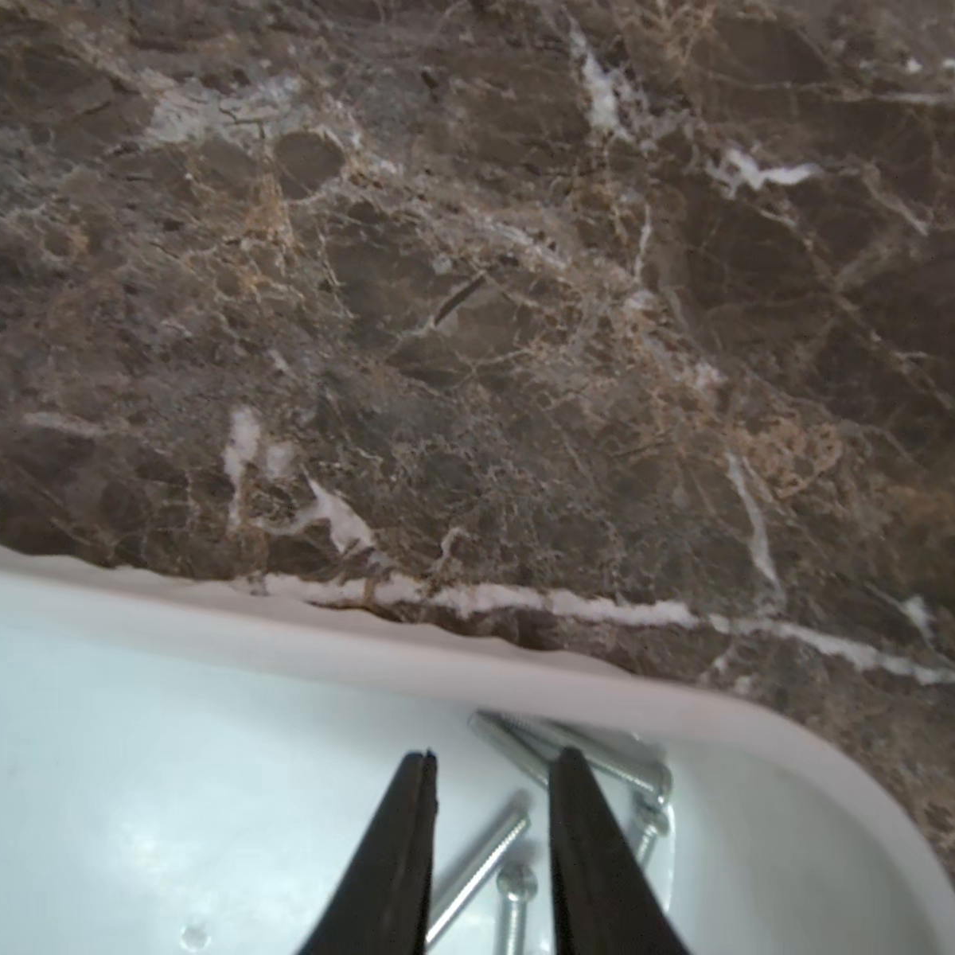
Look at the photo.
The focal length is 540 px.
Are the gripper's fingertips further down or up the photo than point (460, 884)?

up

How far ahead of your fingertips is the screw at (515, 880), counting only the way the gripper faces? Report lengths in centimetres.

approx. 1.2 centimeters

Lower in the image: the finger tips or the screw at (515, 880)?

the screw at (515, 880)

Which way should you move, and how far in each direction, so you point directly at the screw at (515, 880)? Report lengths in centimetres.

0.7 centimeters to the right and 4.8 centimeters down

